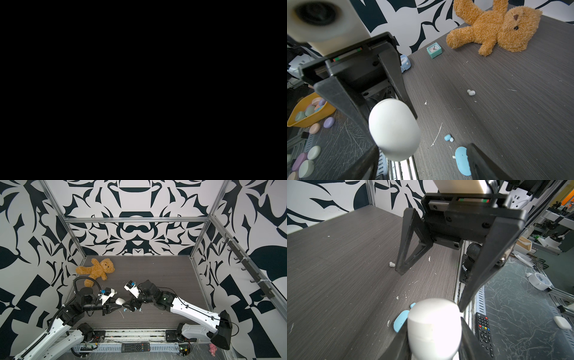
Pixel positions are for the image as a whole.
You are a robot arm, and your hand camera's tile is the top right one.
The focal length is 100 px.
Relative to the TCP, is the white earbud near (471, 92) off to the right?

Yes

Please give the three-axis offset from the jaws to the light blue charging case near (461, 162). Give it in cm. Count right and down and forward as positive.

(9.7, 17.9, 8.9)

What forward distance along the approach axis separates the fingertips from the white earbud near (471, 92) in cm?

24.7

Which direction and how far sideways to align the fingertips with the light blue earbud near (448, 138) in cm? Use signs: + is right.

7.4

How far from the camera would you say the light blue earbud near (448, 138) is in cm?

30.4

